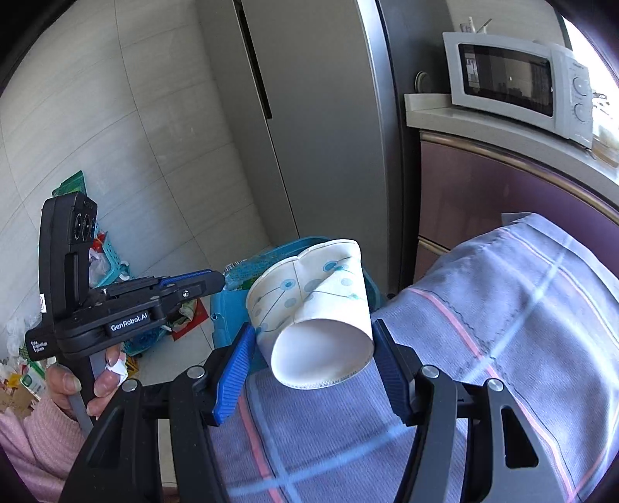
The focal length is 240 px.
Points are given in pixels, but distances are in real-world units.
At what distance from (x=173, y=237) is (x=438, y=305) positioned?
131.1 cm

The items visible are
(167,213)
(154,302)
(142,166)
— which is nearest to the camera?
(154,302)

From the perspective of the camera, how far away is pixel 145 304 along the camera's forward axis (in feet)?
0.38

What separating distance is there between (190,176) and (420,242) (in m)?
1.11

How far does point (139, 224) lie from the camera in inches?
38.43

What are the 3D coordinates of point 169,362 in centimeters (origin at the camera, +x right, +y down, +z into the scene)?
(-75.2, 49.7, 102.4)

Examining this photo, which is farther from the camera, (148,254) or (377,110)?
(148,254)

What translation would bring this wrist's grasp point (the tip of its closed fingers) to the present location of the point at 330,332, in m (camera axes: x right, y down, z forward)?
(0.007, -0.009, -0.029)

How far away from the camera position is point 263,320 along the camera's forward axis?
0.12 m

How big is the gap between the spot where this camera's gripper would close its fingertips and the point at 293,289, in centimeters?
2.8

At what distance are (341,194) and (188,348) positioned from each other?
3.454 feet

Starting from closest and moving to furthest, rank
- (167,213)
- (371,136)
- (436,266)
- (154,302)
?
(154,302) < (436,266) < (371,136) < (167,213)

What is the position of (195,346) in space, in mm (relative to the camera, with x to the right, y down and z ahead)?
(-601, 406, 1087)

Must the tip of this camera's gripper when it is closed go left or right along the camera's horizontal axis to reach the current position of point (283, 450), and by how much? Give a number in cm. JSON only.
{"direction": "left", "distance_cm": 1.8}

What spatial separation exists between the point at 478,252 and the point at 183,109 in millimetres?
1281

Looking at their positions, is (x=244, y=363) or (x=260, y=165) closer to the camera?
(x=244, y=363)

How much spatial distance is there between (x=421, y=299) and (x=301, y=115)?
670 millimetres

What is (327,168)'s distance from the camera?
689 mm

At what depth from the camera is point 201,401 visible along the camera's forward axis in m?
0.06

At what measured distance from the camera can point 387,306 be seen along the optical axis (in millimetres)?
185

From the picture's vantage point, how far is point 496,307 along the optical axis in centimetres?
14.7

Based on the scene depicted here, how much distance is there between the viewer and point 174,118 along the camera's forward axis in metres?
0.84

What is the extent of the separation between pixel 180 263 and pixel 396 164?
122.0 centimetres

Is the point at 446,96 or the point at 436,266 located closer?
the point at 436,266

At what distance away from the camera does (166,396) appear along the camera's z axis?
65 millimetres

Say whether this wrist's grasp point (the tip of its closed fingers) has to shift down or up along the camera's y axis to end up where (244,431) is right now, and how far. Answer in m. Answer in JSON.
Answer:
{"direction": "down", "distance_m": 0.074}

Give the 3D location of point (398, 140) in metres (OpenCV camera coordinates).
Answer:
(0.217, -0.319, 0.501)
